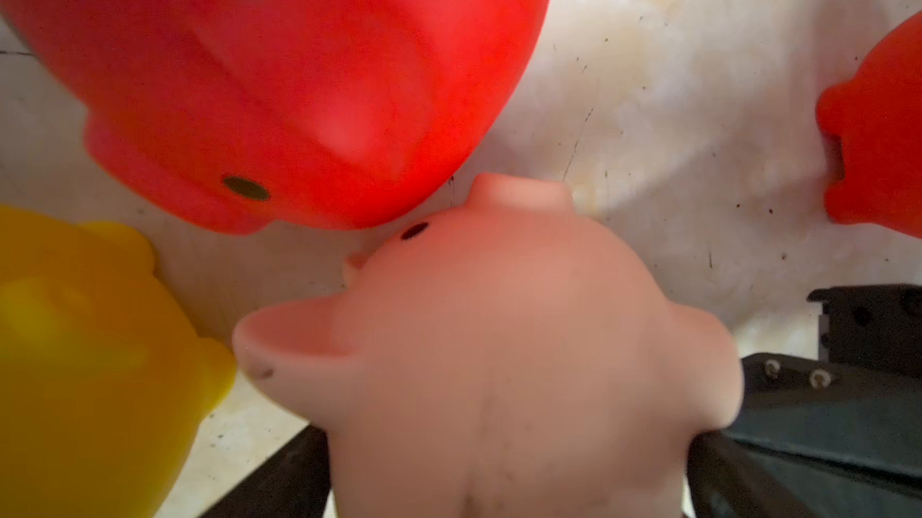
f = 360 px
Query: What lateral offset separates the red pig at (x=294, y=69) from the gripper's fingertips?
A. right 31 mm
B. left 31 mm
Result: B.
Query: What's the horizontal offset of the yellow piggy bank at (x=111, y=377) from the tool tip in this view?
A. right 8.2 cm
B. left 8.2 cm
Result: B.
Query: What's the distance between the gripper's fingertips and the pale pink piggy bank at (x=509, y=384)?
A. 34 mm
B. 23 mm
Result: A.
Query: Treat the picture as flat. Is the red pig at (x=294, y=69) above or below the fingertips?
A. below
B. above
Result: B.
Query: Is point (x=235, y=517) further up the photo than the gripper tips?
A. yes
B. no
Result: B.
